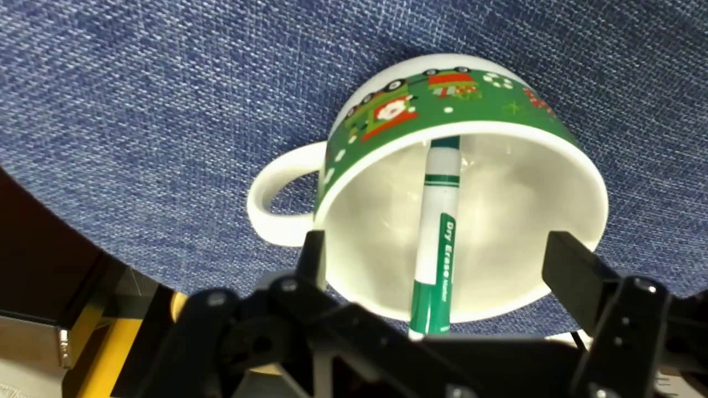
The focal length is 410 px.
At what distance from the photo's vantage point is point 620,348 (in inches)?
3.28

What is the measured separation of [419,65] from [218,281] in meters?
0.24

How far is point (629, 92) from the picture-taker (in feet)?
0.72

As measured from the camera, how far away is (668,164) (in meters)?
0.25

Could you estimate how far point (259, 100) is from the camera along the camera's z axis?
8.65 inches

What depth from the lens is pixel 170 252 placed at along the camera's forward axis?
30.0cm

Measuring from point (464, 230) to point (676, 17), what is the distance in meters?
0.14

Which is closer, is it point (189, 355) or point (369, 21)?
point (189, 355)

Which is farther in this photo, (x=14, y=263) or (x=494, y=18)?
(x=14, y=263)

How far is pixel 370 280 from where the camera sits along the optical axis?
203mm

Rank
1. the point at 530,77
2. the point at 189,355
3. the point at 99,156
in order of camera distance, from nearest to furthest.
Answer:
the point at 189,355, the point at 530,77, the point at 99,156

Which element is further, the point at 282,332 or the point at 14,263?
the point at 14,263

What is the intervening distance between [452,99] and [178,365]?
0.12 metres

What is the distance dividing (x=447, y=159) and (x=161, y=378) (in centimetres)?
15.2

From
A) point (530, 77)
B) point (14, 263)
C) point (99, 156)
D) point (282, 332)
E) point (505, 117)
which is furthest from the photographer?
point (14, 263)

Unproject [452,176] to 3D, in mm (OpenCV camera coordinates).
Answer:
(46, -11, 195)

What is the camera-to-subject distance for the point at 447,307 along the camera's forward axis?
0.20 metres

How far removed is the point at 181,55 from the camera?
0.20 metres

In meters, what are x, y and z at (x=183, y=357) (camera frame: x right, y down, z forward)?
(-0.037, 0.034, 0.087)

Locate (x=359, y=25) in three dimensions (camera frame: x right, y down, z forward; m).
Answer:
(0.001, -0.084, 0.195)

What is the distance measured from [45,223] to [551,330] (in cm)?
117.3

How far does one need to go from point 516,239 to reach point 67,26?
0.24 meters

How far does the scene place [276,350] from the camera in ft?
0.38
